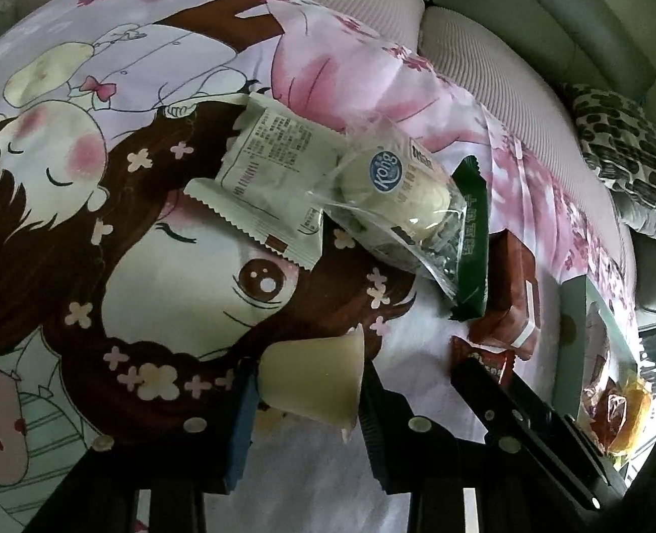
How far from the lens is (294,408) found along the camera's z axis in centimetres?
10.0

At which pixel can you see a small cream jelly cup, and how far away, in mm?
(315, 381), 98 mm

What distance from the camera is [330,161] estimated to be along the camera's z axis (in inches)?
5.67

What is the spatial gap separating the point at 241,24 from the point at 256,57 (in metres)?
0.049

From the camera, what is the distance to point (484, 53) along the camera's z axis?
40.9cm

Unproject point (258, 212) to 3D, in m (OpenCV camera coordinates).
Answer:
(-0.029, -0.023, 0.126)

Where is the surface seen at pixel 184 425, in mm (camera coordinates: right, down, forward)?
(-40, 44, 71)

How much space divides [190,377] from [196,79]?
0.515ft

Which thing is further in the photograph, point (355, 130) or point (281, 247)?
point (355, 130)

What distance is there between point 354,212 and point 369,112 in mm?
119

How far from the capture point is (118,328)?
0.100 metres

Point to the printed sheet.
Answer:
(53, 224)

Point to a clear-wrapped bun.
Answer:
(400, 194)

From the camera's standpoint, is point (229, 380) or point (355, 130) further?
point (355, 130)

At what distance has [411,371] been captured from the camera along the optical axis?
146mm

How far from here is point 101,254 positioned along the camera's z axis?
0.104 meters

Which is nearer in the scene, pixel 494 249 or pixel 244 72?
pixel 244 72

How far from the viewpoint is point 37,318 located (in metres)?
0.084

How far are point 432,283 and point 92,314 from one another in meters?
0.169

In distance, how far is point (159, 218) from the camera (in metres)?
0.119

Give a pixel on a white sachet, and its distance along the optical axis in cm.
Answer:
(274, 179), 12.9 cm
